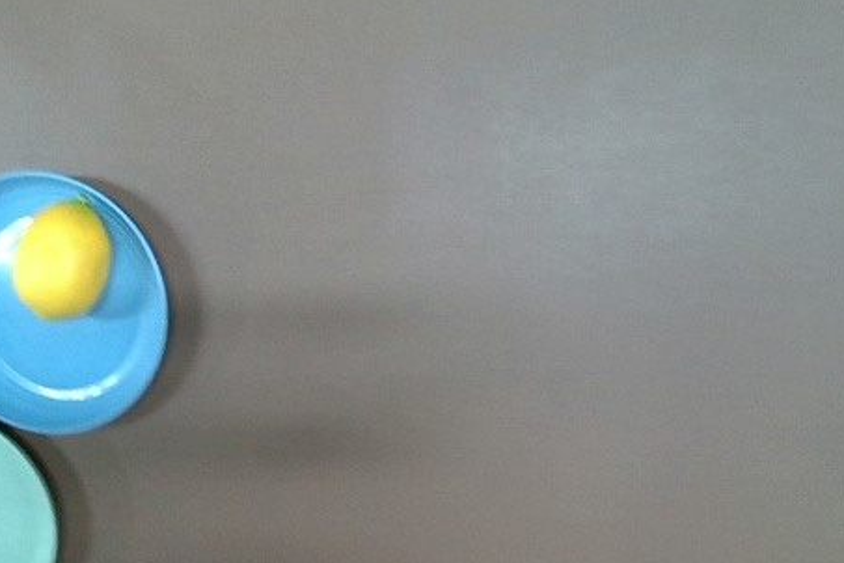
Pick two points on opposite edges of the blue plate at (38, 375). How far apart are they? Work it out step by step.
True span ≈ 20.2 cm
Edges: (43, 172), (43, 431)
Apparent span = 431 − 172 = 259 px
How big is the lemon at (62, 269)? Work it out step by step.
True span ≈ 8.2 cm
Edges: (62, 202), (62, 317)
Apparent span = 317 − 202 = 115 px
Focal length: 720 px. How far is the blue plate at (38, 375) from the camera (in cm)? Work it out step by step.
Distance = focal length × true span ÷ apparent span = 720 × 20.2 ÷ 259 = 56.2 cm
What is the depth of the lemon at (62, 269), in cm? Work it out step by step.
Distance = focal length × true span ÷ apparent span = 720 × 8.2 ÷ 115 = 51.3 cm
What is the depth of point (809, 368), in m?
0.514
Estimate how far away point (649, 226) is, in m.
0.509
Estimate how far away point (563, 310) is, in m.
0.527
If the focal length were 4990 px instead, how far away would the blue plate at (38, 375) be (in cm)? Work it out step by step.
Distance = focal length × true span ÷ apparent span = 4990 × 20.2 ÷ 259 = 389.2 cm
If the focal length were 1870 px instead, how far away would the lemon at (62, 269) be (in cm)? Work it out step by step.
Distance = focal length × true span ÷ apparent span = 1870 × 8.2 ÷ 115 = 133.3 cm
